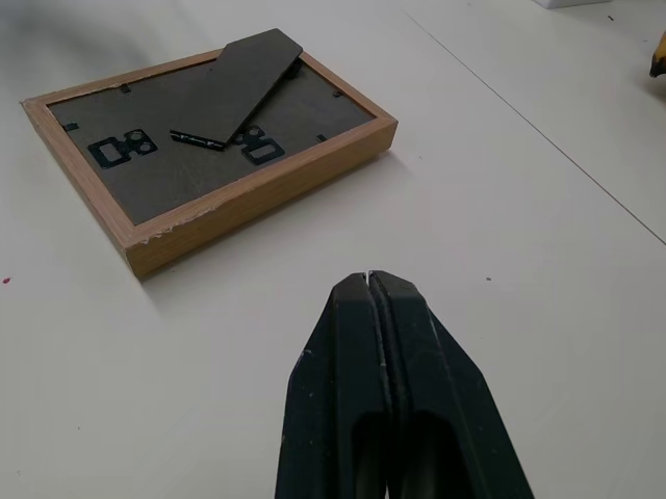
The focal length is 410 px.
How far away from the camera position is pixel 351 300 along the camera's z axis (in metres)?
0.077

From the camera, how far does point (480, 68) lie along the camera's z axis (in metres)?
0.346

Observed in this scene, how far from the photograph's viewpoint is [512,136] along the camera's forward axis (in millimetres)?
296

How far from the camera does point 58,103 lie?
21.5 centimetres

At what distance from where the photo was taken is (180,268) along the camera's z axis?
0.194 metres

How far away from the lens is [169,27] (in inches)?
12.37

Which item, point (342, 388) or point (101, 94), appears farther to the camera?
point (101, 94)

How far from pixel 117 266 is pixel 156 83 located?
0.115m

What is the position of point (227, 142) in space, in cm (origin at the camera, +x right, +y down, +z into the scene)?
(-5.2, -5.4, 20.9)

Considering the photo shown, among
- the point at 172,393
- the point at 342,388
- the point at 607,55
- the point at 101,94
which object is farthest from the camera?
the point at 607,55

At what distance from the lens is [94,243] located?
0.195 m

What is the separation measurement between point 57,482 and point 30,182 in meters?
0.153

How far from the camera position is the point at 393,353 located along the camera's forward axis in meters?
0.067

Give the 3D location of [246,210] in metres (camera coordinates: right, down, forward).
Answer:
(-0.041, -0.019, 0.202)

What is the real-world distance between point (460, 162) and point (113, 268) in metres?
0.214

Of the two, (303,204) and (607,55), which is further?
(607,55)

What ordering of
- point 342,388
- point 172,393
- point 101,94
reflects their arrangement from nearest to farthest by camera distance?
point 342,388 < point 172,393 < point 101,94

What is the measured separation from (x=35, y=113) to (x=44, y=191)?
4.0 cm

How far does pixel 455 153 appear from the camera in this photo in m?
0.275

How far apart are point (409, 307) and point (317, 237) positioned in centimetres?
14.5

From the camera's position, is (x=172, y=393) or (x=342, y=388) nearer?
(x=342, y=388)

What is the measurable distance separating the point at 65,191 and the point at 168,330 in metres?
0.103

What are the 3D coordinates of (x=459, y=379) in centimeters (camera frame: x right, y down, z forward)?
(2.0, 2.1, 6.4)
